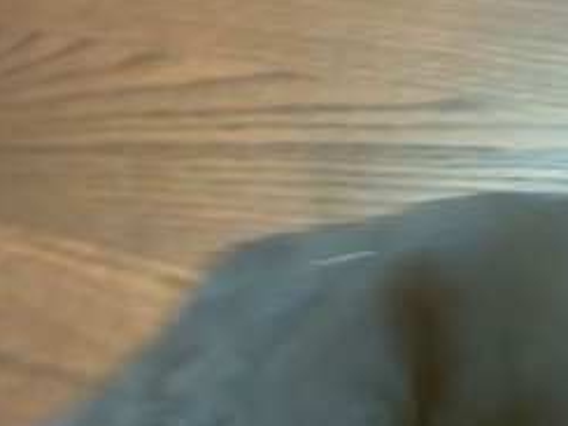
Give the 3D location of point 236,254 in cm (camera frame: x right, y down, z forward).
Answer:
(-2.5, 2.3, 42.9)

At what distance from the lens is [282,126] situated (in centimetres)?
42.4

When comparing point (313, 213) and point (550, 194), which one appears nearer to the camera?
point (550, 194)

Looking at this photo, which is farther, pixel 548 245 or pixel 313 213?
pixel 313 213

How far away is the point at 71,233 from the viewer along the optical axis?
46.6 centimetres

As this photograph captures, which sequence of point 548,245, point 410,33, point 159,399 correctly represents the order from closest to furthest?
point 548,245 → point 410,33 → point 159,399

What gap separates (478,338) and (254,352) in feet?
0.40

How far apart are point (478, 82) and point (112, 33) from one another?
0.22 metres

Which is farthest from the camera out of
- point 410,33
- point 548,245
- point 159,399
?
point 159,399

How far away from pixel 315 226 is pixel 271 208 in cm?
2.8

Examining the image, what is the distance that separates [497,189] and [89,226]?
0.777 feet

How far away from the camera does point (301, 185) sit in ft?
1.37

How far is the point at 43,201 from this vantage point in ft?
1.55

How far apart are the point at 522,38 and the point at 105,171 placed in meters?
0.25

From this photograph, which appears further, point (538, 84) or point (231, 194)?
point (231, 194)

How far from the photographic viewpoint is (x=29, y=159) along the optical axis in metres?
0.48

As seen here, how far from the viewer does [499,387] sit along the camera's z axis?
380mm

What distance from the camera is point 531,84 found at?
1.242 ft

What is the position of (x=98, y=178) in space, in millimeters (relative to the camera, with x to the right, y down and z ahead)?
(-106, -20, 462)

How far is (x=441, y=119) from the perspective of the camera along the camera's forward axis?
15.51 inches

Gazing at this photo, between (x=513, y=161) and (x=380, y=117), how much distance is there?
2.96 inches

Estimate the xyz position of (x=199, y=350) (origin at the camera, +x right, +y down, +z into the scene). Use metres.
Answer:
(-0.046, 0.077, 0.433)

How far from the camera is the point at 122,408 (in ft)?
1.47
